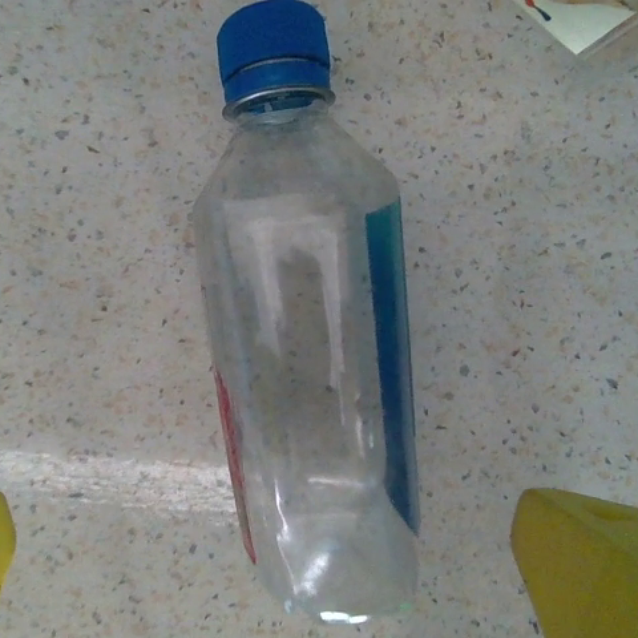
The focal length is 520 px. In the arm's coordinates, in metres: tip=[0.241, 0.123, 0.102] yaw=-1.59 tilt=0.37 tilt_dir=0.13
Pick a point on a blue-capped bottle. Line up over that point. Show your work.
Blue-capped bottle: at (297, 218)
Spot straight below the gripper: (274, 397)
Offset right in the picture ≈ 0.007 m
Offset up in the picture ≈ 0.056 m
Picture right, in the arm's axes = (cos(yaw), sin(yaw)) = (cos(-1.59), sin(-1.59)) = (-0.019, -1.000)
Picture up, in the arm's axes = (-sin(yaw), cos(yaw)) = (1.000, -0.019)
Move = offset right × picture right + offset up × picture up = 0.007 × (-0.019, -1.000) + 0.056 × (1.000, -0.019) = (0.056, -0.008) m
Goal = tip + move = (0.241, 0.123) + (0.056, -0.008) = (0.297, 0.115) m
Distance to move = √(0.056² + (-0.008)²) = 0.057 m
Lined up to begin with (within 0.02 m)? 0.057 ≥ 0.02, so no
